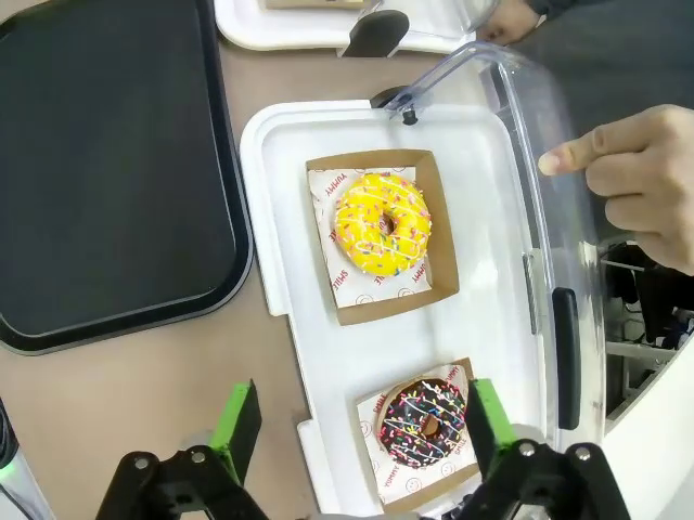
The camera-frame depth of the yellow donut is 331 millimetres.
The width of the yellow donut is 89 millimetres.
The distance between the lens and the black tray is 294 millimetres.
